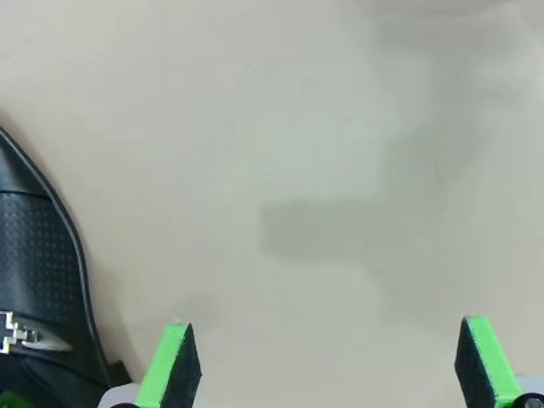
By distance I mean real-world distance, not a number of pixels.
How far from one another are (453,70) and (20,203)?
26.2 cm

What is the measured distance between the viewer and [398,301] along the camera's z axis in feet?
0.897

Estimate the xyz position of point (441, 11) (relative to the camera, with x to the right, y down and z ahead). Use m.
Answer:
(0.090, -0.105, 0.237)

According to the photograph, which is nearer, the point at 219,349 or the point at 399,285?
the point at 399,285

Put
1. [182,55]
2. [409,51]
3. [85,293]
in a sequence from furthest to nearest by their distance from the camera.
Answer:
[85,293] > [182,55] > [409,51]

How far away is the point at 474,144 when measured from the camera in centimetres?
24.8

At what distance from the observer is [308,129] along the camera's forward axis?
263 mm

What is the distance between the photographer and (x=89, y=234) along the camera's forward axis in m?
0.300

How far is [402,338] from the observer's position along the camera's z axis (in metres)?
0.278

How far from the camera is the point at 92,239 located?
300mm

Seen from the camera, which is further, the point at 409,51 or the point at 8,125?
the point at 8,125

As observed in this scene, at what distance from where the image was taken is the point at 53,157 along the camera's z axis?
0.294 meters

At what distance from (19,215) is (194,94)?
12.7cm

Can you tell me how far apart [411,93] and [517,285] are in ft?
0.426

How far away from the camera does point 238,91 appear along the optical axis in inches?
10.44

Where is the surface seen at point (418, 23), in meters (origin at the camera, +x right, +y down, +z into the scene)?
(0.078, -0.098, 0.241)

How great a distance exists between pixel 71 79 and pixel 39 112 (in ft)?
0.107

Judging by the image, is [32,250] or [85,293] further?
[85,293]

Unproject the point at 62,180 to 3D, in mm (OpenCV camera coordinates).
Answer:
(-137, -15, 296)

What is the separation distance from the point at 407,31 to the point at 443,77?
3.2 cm

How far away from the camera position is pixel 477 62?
0.239 m

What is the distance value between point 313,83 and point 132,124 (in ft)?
0.361

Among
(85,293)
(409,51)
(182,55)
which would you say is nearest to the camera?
(409,51)
